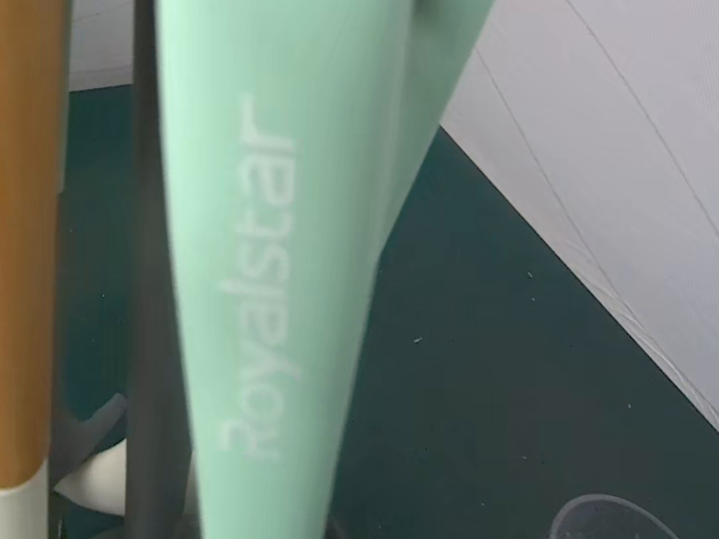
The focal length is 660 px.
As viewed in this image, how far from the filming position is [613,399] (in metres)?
0.59

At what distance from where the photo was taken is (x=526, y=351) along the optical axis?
1.938ft

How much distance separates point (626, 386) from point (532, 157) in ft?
0.69

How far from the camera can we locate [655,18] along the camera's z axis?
1.777 ft

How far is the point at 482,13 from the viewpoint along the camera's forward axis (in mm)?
65

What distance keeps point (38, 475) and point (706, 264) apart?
0.56 meters

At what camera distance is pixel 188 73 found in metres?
0.04

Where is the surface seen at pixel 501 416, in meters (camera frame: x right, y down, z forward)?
(0.100, 0.098, 0.539)

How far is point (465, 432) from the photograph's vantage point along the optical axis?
0.52m

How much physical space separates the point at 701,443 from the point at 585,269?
0.513 feet

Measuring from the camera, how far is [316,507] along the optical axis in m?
0.07

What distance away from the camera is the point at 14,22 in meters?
0.06

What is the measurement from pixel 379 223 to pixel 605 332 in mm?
620

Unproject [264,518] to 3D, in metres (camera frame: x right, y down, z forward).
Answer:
(-0.009, 0.021, 0.063)

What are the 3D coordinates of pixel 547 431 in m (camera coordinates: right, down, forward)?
(0.132, 0.108, 0.542)

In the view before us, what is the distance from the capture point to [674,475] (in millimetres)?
555
